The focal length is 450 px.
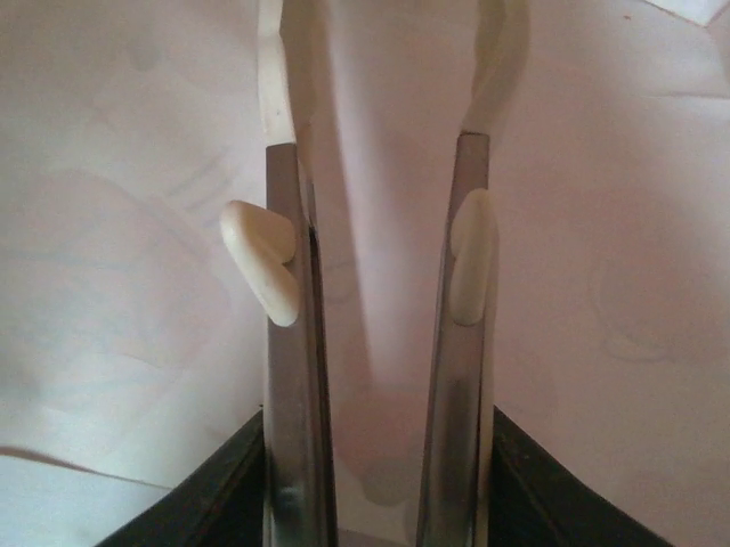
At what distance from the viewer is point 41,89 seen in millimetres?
135

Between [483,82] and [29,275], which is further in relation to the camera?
[483,82]

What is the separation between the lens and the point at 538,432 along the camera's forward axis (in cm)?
15.8

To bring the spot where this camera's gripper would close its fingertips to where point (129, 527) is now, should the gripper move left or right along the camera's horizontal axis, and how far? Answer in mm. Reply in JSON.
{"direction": "left", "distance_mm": 31}

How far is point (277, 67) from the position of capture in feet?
0.49

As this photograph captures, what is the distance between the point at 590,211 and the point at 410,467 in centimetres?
11.6

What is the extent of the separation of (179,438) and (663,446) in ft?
0.57

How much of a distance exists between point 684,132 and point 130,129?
0.21 metres

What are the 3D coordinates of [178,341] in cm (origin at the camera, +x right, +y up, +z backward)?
(-5.8, -2.0, -13.7)

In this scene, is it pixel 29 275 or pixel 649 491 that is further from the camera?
pixel 649 491

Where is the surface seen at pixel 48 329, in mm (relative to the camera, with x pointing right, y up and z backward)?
(-94, -15, -130)

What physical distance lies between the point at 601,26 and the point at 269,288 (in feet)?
0.59

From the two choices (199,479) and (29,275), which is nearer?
(199,479)

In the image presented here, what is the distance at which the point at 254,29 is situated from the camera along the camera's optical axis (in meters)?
0.15

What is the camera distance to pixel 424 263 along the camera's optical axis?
15.5 cm

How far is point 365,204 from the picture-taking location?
15.2 cm

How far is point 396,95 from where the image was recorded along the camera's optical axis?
15.8cm

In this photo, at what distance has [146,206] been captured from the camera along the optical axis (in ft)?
0.45

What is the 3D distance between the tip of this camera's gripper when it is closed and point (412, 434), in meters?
0.06

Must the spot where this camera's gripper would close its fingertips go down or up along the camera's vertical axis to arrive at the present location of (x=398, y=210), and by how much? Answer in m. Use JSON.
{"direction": "up", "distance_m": 0.056}

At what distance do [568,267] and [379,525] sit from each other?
0.371 ft

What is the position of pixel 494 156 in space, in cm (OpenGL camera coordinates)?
(4.7, 4.5, -16.4)

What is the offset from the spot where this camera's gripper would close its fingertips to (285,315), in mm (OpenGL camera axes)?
(-18, 25, 6)

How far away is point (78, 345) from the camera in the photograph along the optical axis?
131 mm

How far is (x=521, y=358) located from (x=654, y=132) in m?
0.11

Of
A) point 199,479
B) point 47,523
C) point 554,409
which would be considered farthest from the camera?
point 554,409

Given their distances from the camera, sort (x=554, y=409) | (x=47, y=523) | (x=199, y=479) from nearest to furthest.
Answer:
(x=199, y=479), (x=47, y=523), (x=554, y=409)
